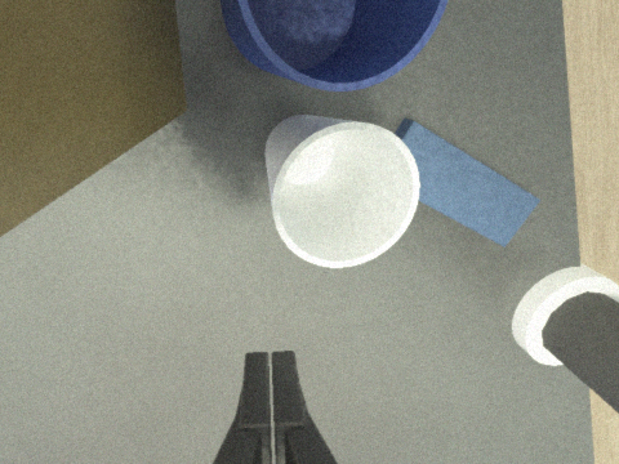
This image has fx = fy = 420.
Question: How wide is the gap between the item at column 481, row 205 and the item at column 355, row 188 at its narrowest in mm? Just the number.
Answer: 25

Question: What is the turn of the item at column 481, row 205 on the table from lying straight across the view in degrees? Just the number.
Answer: 31

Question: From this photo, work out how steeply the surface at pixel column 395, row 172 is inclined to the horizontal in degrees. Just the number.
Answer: 84

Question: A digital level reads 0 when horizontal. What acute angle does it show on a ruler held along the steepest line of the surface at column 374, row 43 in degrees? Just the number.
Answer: 90

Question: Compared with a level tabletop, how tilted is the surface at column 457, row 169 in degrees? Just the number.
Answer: 0

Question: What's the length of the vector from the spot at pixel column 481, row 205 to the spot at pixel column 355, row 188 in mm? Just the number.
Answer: 112

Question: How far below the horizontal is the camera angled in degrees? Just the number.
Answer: 63

